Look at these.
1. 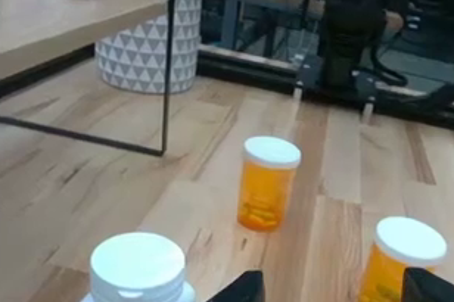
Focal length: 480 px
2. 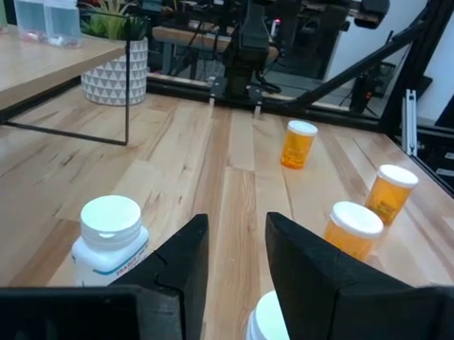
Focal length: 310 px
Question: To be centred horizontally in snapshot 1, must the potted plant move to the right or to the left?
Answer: Right

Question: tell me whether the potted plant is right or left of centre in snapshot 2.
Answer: Left

